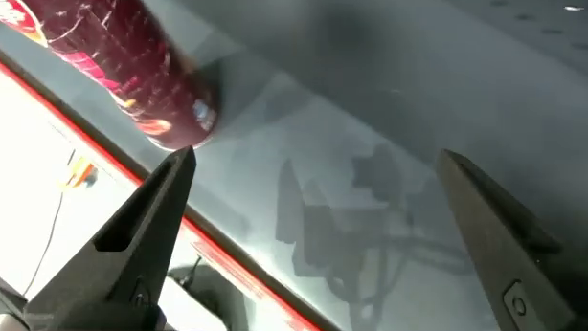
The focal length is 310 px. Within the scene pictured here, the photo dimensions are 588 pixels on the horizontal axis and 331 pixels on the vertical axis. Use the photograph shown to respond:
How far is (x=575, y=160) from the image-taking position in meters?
0.267

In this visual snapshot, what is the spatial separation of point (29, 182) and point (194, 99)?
1.350m

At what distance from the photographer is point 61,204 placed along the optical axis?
1163mm

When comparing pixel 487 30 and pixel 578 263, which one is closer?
pixel 578 263

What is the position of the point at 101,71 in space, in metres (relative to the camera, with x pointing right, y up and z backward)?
(-0.106, 0.052, -0.170)

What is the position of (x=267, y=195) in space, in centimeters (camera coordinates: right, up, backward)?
(-2.2, -2.5, -26.0)

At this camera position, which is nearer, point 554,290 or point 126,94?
point 554,290

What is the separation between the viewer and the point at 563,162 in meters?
0.267

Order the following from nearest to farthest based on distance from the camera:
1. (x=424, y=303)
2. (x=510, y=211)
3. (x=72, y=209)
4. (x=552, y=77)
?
1. (x=510, y=211)
2. (x=424, y=303)
3. (x=552, y=77)
4. (x=72, y=209)

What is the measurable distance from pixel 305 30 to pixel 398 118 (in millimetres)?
126

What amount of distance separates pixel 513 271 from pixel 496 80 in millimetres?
269

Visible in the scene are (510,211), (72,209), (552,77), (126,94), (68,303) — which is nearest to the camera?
(68,303)

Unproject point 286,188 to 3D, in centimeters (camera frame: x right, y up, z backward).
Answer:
(-0.6, -2.0, -26.1)

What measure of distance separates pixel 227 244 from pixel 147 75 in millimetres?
137

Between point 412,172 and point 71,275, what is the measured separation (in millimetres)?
247

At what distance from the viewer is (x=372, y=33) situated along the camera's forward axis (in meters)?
0.303

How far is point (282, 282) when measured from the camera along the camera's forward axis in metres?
0.241

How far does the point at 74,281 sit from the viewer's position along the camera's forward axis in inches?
2.68

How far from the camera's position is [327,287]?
0.240m

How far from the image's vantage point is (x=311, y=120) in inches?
10.98

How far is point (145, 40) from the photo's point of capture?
178 mm

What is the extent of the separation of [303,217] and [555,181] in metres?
0.218

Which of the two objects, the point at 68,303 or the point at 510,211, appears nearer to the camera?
the point at 68,303
